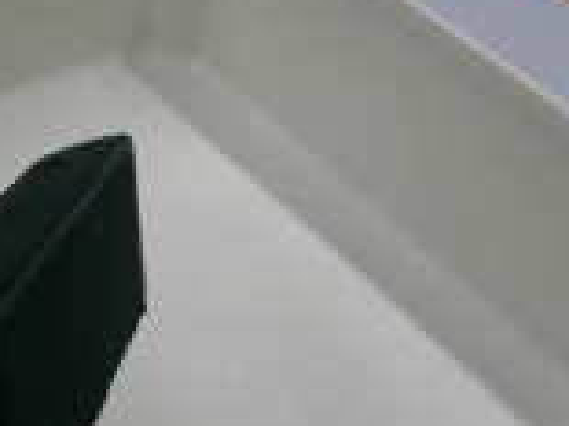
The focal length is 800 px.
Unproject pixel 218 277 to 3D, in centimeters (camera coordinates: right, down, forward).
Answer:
(-2.1, 2.0, 26.3)

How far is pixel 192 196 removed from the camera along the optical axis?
284mm

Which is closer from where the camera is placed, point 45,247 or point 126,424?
point 45,247

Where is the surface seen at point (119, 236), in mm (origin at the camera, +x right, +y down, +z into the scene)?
(-18, 2, 93)

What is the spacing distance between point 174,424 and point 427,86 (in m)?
0.130

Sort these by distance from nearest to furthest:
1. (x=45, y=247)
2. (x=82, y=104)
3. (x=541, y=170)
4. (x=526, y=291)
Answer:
(x=45, y=247), (x=541, y=170), (x=526, y=291), (x=82, y=104)

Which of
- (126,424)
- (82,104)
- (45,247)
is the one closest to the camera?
(45,247)

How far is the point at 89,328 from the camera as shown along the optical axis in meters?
0.086

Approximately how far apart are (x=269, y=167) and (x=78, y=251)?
0.222 metres

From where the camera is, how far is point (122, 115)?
30.5 cm

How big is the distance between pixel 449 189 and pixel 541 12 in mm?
233

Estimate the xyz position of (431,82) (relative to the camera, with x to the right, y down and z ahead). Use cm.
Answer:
(4.9, -4.3, 26.0)

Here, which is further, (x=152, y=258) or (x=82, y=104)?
(x=82, y=104)

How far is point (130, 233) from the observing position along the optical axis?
97mm

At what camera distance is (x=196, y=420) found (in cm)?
22.8

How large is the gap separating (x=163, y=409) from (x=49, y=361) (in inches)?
6.18

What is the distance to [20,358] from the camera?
71 millimetres

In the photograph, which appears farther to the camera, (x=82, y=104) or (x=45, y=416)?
(x=82, y=104)

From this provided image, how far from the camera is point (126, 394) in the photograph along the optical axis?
0.749 feet

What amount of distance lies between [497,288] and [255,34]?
132 millimetres

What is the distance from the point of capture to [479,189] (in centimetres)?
26.2

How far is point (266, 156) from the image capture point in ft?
1.003

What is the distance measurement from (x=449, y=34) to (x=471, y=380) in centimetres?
11.1
